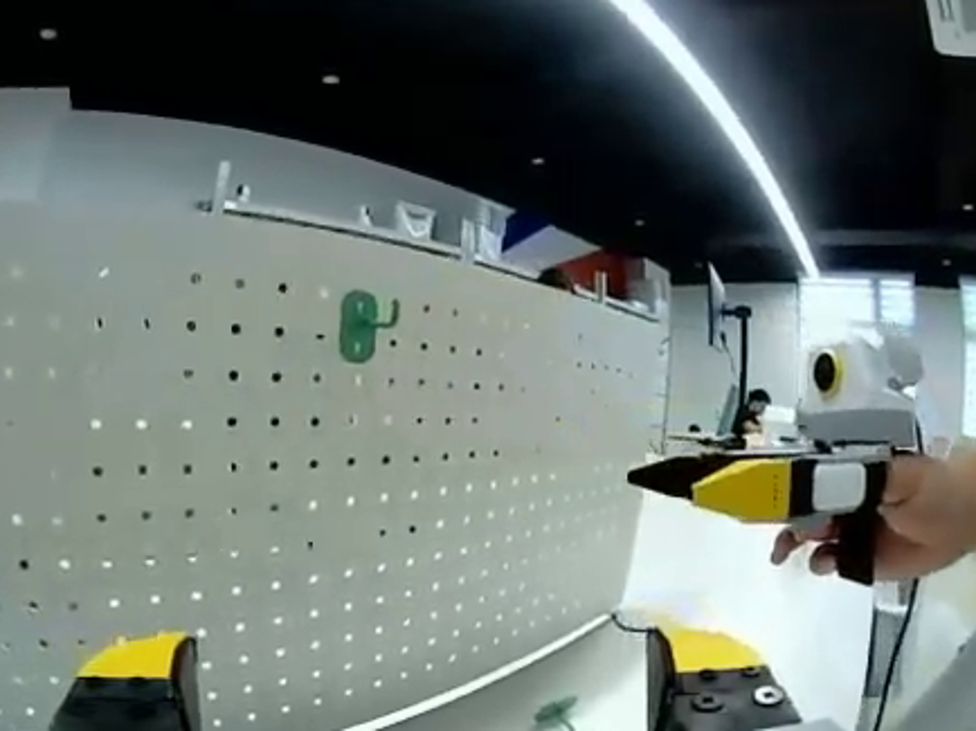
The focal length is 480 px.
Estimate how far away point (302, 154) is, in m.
2.668
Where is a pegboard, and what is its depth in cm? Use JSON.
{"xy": [252, 477], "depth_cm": 26.2}
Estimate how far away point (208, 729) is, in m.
0.251
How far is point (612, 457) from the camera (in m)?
0.486
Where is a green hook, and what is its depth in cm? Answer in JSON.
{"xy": [363, 325], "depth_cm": 29.4}
